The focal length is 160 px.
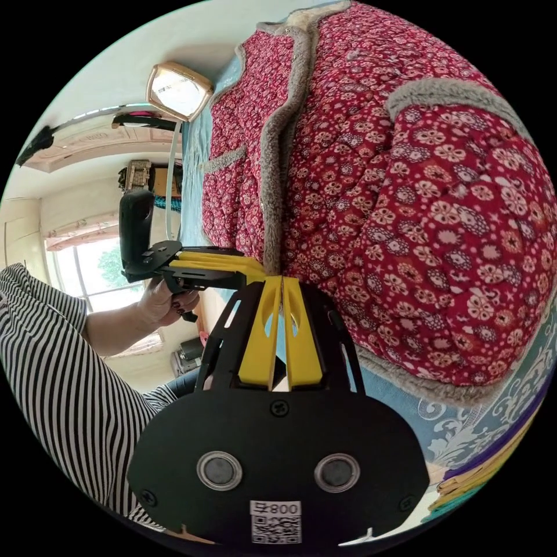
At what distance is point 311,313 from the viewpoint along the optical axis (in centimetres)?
8.9

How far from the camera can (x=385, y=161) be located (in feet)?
0.242

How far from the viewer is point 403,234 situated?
0.226 feet

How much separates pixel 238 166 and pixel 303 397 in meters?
0.264

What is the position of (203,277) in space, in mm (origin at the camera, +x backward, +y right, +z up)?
(-140, -67, 5)

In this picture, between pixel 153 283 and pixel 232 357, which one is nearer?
pixel 232 357

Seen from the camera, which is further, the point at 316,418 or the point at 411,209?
the point at 411,209

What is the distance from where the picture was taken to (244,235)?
0.210 metres

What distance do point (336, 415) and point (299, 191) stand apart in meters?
0.156

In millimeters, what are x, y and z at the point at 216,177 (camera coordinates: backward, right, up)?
(-244, -108, 187)

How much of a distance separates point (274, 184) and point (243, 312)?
114 millimetres

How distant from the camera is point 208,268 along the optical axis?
0.486ft

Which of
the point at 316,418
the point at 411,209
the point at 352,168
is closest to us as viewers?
the point at 316,418

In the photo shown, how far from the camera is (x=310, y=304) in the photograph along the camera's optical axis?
9.5 cm

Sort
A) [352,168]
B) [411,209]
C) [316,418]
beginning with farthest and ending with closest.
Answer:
[352,168] > [411,209] > [316,418]

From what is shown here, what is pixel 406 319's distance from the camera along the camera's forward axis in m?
0.072

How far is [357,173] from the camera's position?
9.3 centimetres

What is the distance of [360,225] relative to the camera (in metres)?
0.100

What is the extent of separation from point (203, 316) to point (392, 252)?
3.317 metres

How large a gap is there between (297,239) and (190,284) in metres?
0.112

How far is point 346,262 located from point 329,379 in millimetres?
82

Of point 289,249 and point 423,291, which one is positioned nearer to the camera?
point 423,291

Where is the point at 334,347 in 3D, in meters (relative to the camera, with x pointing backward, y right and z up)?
(-0.071, 0.027, -0.030)
